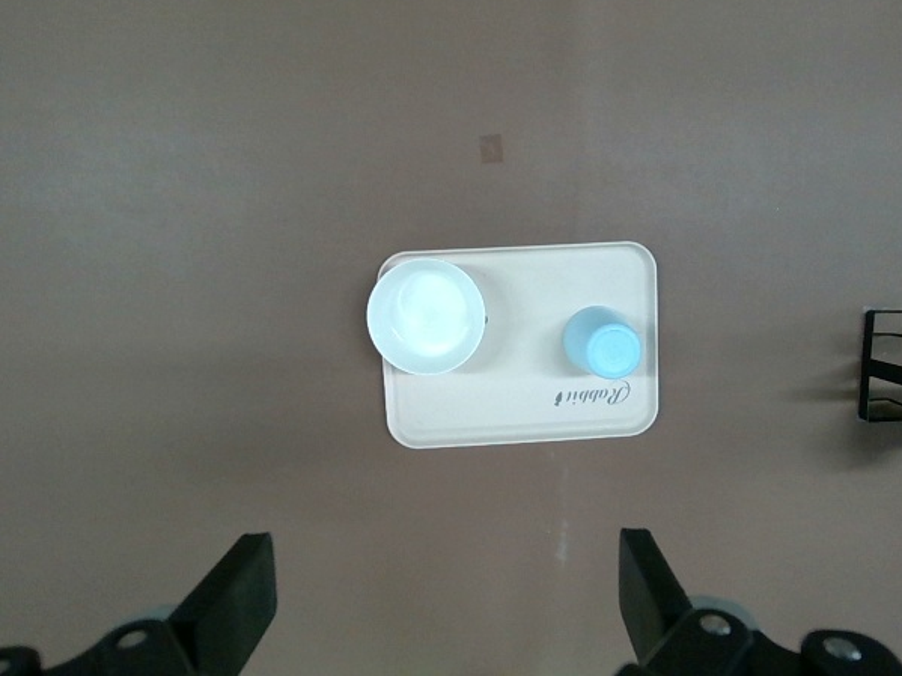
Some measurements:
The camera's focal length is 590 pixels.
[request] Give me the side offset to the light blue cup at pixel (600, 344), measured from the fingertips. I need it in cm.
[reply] right by 12.0
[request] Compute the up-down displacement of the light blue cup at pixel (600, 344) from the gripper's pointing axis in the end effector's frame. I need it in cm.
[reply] up by 0.5
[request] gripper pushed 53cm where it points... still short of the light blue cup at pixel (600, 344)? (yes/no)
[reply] No.
